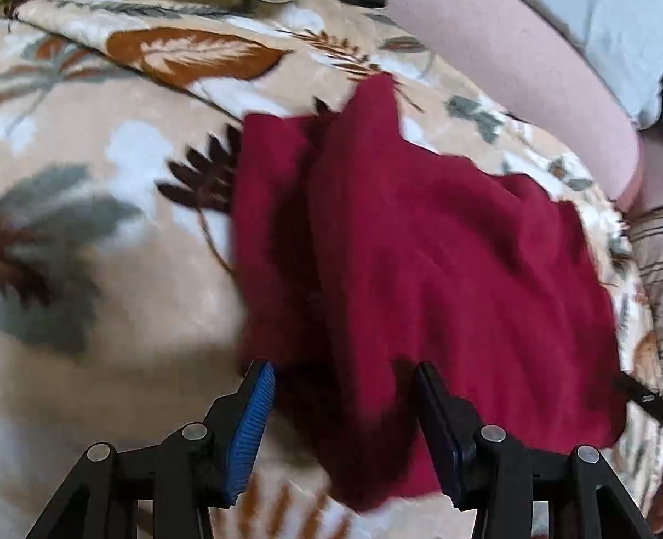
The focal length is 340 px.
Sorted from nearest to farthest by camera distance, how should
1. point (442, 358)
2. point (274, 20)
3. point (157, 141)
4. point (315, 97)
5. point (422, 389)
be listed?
point (422, 389)
point (442, 358)
point (157, 141)
point (315, 97)
point (274, 20)

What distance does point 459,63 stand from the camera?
391mm

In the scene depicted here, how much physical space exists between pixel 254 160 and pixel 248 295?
0.074 meters

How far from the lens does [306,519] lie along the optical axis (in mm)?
124

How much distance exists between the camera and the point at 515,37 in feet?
1.183

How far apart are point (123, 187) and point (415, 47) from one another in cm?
39.9

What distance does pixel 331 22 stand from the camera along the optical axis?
345 mm

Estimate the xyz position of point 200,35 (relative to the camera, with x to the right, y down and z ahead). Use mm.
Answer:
(-118, -212, 234)

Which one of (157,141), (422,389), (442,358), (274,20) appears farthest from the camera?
(274,20)

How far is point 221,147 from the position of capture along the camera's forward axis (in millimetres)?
199

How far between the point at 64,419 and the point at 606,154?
0.784 meters

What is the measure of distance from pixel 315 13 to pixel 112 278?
394 mm

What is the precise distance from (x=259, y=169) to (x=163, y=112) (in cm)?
9.5

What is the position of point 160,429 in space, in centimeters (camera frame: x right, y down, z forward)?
(-7.2, 6.5, 11.5)

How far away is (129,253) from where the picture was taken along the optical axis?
0.474ft

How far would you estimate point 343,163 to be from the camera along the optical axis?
147 mm

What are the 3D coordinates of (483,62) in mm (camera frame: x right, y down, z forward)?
(216, -305, 386)

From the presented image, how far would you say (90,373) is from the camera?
11.2 cm

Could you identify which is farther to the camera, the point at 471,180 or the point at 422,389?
the point at 471,180

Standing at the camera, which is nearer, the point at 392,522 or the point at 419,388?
the point at 419,388

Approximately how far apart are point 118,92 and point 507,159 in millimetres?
398

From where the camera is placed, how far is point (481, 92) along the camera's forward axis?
41.2 centimetres

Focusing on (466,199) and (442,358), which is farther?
(466,199)
